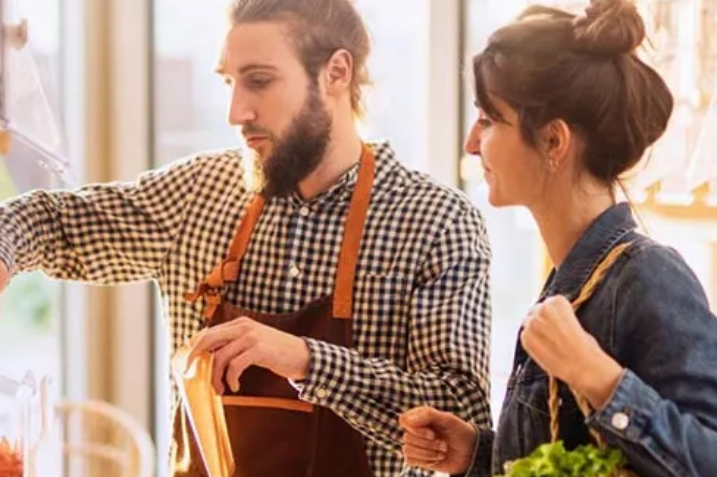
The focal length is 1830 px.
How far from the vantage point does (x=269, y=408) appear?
106 inches

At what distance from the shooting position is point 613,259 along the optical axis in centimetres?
222

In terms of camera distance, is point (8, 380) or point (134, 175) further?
point (134, 175)

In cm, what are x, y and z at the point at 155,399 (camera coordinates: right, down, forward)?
(-66, 52, 594)

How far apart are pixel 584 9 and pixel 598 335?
46 centimetres

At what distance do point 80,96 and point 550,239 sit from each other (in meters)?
3.70

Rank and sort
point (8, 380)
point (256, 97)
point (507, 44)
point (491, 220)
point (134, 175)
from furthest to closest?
point (134, 175) → point (491, 220) → point (256, 97) → point (507, 44) → point (8, 380)

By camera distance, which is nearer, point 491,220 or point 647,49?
point 647,49

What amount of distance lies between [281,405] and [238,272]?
9.6 inches

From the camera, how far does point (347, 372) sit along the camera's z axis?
8.47 ft

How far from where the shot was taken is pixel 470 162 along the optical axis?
4.16 m

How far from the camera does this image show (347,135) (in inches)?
113

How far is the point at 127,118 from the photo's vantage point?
19.2 ft

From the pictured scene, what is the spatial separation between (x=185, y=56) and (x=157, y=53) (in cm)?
10

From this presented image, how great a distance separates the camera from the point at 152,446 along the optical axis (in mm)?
5544

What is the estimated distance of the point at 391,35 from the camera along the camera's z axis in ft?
16.7

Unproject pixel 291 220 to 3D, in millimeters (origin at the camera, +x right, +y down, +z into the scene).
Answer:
(-102, -27, 2797)

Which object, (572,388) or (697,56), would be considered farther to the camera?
(697,56)

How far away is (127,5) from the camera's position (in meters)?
5.85

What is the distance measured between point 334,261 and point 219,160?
13.0 inches

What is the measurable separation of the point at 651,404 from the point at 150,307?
3955mm

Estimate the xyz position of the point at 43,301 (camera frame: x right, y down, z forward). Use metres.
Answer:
(-1.01, 0.20, 5.88)

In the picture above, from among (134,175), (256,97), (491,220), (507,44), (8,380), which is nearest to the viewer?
(8,380)
